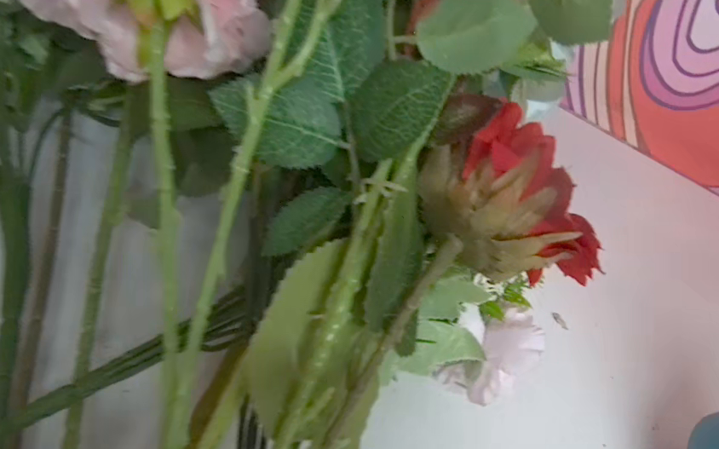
Work out whether the point at (49, 181) or the point at (631, 284) is the more distant one. The point at (631, 284).
Compute the depth difference, the point at (693, 321) minus the point at (395, 185). Measure in cm. Around 24.4 centimeters.
Pick the farther one: the point at (514, 407) or the point at (14, 239). The point at (514, 407).
What depth does the camera see the point at (446, 382) at, in cm? Around 27.8 centimeters.
Find the distance between the point at (514, 407) and the point at (14, 239). Measure in cm. Around 24.2 centimeters.
